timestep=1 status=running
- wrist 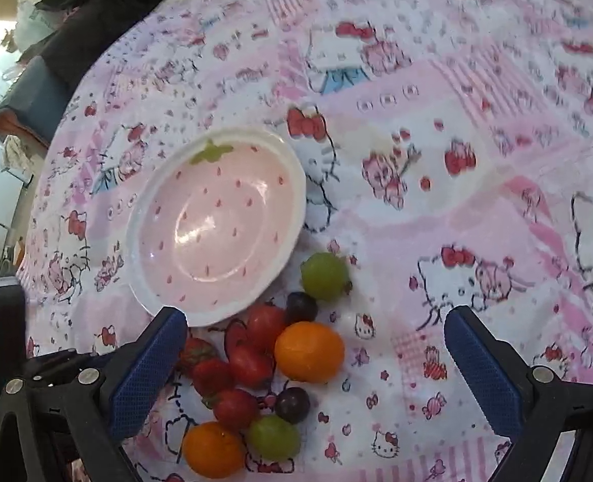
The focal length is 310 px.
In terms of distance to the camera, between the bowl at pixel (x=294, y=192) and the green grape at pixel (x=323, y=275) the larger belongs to the bowl.
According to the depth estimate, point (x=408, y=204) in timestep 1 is 224 mm from the camera.
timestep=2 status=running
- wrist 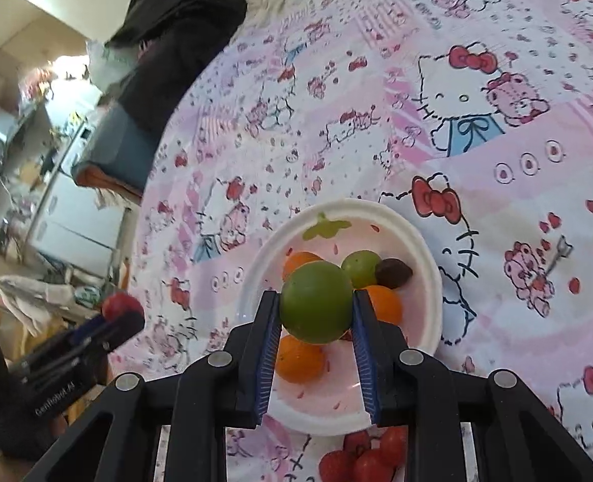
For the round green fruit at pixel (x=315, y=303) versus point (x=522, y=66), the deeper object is point (x=522, y=66).
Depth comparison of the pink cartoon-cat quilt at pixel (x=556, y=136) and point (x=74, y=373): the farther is the pink cartoon-cat quilt at pixel (x=556, y=136).
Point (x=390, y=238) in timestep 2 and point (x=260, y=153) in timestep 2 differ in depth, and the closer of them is point (x=390, y=238) in timestep 2.
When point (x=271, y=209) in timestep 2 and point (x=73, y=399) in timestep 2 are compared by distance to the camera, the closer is point (x=73, y=399) in timestep 2.
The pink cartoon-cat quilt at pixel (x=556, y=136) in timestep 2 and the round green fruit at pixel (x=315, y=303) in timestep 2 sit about 209 mm from each other.
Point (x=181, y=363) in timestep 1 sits 221 mm from the camera.
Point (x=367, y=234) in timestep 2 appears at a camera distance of 263 mm.
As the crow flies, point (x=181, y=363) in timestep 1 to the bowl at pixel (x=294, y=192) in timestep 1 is 166 mm.
